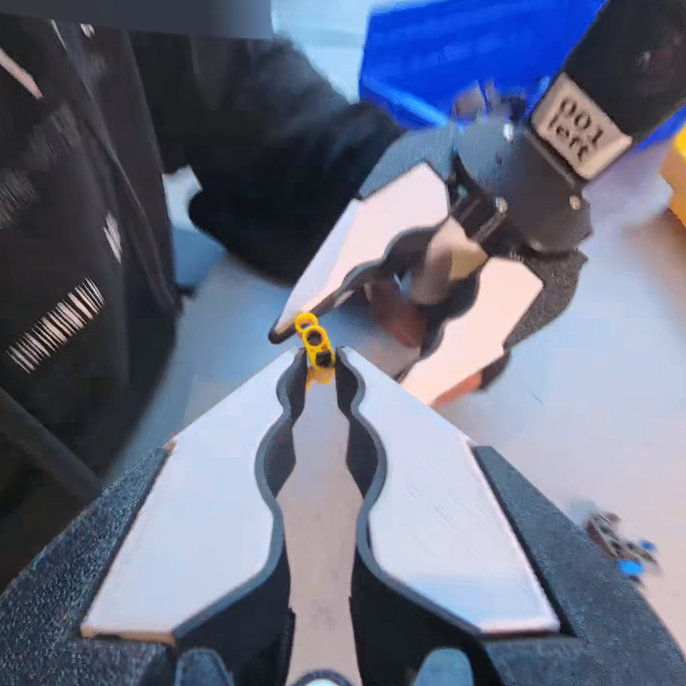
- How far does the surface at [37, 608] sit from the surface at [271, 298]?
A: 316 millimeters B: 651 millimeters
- A
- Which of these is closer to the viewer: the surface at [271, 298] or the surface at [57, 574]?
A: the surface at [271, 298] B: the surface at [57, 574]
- B
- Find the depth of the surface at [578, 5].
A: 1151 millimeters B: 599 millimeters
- B
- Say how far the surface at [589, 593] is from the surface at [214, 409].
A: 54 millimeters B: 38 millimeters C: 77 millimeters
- C
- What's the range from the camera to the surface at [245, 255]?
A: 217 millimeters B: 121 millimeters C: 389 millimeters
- C
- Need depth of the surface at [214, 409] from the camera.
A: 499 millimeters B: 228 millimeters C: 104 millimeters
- C
